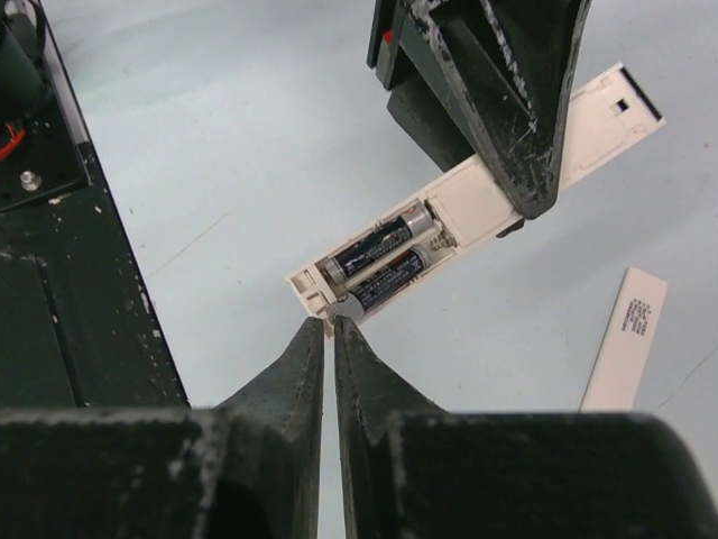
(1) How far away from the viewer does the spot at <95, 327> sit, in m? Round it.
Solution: The distance between the lens and the spot at <95, 327> is 0.31 m.
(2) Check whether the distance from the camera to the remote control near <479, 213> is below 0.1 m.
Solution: no
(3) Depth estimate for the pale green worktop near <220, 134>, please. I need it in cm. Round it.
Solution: In this image, the depth of the pale green worktop near <220, 134> is roughly 38 cm.
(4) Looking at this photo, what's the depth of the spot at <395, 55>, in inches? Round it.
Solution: The distance from the camera to the spot at <395, 55> is 8 in.
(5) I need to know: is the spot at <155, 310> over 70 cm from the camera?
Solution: no
